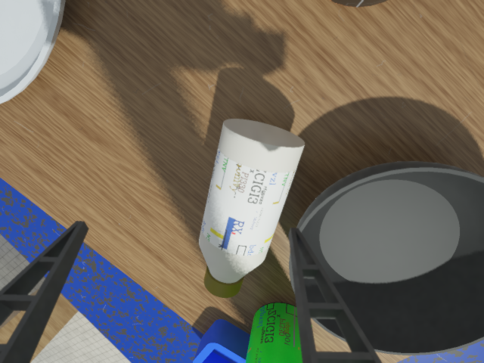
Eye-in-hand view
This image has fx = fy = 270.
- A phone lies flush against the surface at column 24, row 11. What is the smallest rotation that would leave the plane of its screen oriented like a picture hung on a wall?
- 90°
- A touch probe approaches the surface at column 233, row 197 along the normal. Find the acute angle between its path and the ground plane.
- 77°
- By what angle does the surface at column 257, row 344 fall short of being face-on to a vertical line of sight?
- 89°
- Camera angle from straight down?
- 25°
